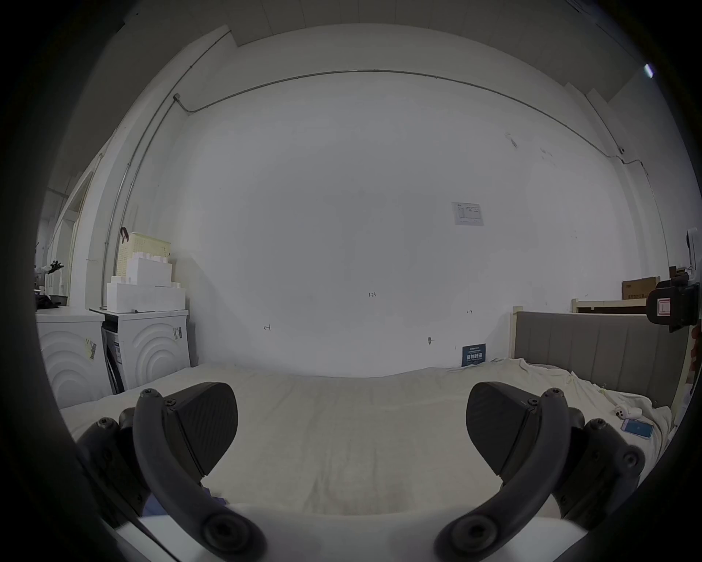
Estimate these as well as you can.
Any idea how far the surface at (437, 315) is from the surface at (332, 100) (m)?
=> Estimated: 1.883 metres.
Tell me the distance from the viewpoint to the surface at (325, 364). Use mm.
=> 1158 millimetres or so.
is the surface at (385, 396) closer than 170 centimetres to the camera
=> Yes.
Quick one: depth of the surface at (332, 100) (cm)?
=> I'd say 132.0 centimetres.
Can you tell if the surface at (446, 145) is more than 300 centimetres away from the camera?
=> No.
